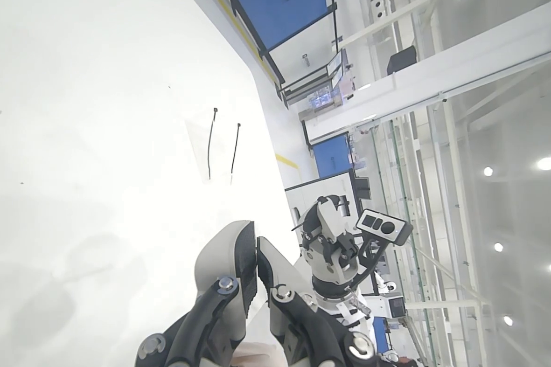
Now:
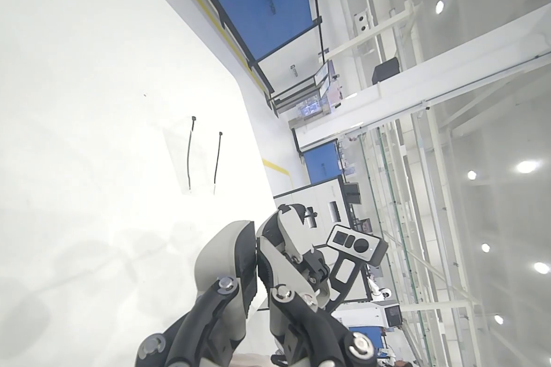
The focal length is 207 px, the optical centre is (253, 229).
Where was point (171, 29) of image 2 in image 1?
[191, 19]
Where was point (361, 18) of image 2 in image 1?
[378, 4]
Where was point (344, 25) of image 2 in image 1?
[359, 12]
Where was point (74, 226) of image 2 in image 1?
[112, 211]
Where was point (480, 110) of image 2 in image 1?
[501, 103]
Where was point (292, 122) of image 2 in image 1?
[302, 114]
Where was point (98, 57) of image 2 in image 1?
[128, 49]
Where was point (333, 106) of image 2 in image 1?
[345, 97]
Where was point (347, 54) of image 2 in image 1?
[361, 42]
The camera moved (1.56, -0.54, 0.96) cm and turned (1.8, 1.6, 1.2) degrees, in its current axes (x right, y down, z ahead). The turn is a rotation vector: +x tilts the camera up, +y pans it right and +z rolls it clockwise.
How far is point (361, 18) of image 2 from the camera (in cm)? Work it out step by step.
In image 1: (378, 4)
Lens distortion: small
Without the rotation = (378, 4) rotated by (-1.8, -1.6, -1.2) degrees = (362, 19)
Shift in x = 362 - 361 = 1 px, too small to triangulate
Depth ≈ 338.4 cm
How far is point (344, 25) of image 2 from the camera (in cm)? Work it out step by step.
In image 1: (359, 12)
Lens distortion: small
Without the rotation = (359, 12) rotated by (-1.8, -1.6, -1.2) degrees = (344, 26)
Shift in y = 26 - 25 = 1 px, too small to triangulate
Depth ≈ 345.3 cm
